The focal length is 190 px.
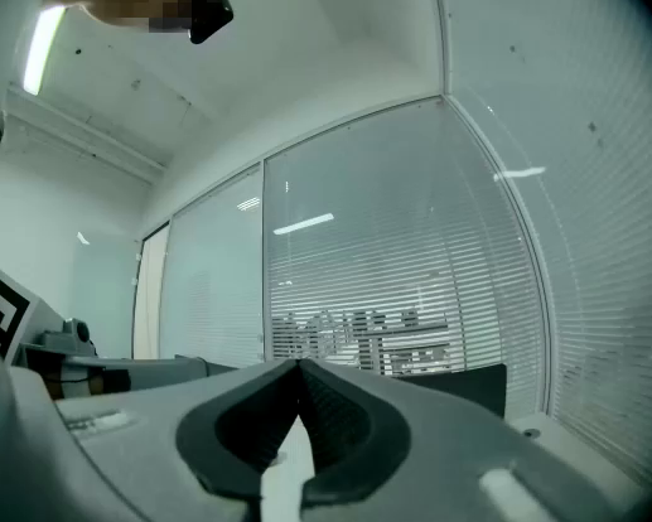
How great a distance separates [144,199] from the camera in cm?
190.6

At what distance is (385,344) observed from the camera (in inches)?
28.08

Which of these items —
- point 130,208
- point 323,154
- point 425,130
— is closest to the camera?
point 425,130

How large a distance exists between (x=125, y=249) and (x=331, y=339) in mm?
2673

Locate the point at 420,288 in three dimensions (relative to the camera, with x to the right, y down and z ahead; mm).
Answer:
(370, 104, 716)

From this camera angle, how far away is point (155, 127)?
145.2 cm

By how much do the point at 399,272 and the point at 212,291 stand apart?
109.6cm

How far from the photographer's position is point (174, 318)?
1197 millimetres

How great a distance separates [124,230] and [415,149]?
3.094m

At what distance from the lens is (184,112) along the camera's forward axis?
1496mm

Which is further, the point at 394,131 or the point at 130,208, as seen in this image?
the point at 130,208

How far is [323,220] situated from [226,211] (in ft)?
2.556

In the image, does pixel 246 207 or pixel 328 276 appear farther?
pixel 246 207

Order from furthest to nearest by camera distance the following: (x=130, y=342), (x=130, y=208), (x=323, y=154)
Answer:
(x=130, y=208) > (x=130, y=342) > (x=323, y=154)

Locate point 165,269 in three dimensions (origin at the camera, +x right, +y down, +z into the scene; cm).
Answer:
(-146.5, 7.7, 139.1)

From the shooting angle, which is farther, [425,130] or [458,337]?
[425,130]

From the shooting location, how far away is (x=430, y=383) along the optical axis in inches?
23.59

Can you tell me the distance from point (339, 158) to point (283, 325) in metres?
0.930

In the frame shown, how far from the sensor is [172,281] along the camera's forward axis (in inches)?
51.46

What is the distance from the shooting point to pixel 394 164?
2.820 feet

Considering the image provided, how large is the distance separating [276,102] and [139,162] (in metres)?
2.112

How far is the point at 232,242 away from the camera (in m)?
1.128

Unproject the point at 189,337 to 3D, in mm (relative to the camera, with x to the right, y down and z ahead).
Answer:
(-949, 550, 1088)
